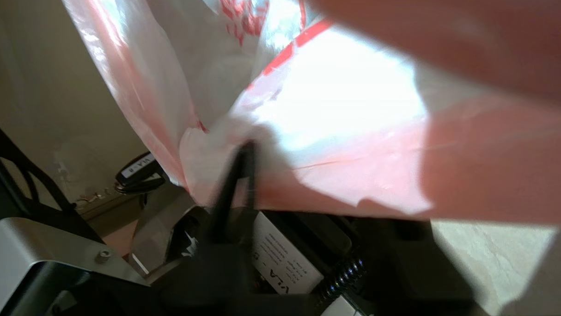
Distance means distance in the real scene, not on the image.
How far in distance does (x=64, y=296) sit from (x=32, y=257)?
0.045 meters

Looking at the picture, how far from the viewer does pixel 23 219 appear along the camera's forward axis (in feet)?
0.830

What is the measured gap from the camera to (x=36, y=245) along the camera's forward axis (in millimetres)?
243

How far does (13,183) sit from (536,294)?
2.106ft

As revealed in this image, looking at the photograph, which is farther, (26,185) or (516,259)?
(516,259)

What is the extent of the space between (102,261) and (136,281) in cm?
3.6

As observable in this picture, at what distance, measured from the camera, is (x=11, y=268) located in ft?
0.779

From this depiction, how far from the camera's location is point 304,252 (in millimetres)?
301

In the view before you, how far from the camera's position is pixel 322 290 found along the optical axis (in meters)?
0.287

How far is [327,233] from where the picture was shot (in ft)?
1.023

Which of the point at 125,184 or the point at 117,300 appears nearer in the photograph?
the point at 117,300

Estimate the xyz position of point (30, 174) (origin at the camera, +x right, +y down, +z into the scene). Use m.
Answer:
(-0.251, 0.016, 0.294)

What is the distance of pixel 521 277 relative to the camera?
417mm

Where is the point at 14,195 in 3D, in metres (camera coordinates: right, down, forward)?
(-0.240, 0.033, 0.263)

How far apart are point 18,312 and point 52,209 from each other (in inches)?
3.45

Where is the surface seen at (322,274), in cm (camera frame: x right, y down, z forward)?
(4.1, 11.3, 28.9)

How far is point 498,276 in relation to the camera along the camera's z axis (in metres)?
0.437

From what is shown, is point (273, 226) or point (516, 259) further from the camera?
point (516, 259)

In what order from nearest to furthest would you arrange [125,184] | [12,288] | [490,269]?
[12,288]
[125,184]
[490,269]

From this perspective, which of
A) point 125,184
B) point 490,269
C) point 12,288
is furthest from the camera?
point 490,269

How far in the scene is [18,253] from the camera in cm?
23.9

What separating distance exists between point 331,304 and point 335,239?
63mm
